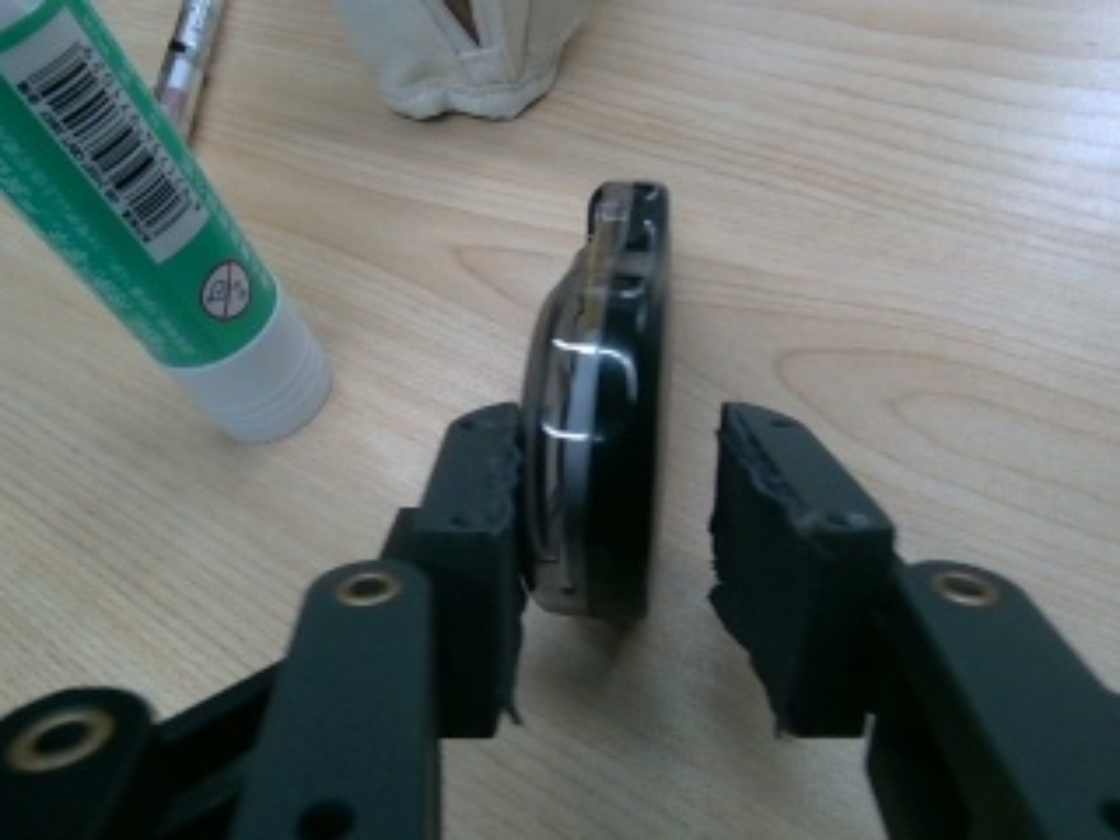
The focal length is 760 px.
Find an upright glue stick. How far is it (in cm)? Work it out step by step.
Position in the image: (110, 194)
Endpoints: (41, 233), (166, 115)
Size in pixels = √((166 − 41)² + (233 − 115)²) = 172 px
True size ≈ 2.3 cm
Depth = focal length × true size ÷ size in pixels = 760 × 2.3 ÷ 172 = 10.2 cm
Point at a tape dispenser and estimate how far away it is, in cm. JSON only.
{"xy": [607, 411], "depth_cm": 8.2}
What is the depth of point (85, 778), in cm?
5.0
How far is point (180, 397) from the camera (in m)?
0.16
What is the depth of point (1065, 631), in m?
0.11
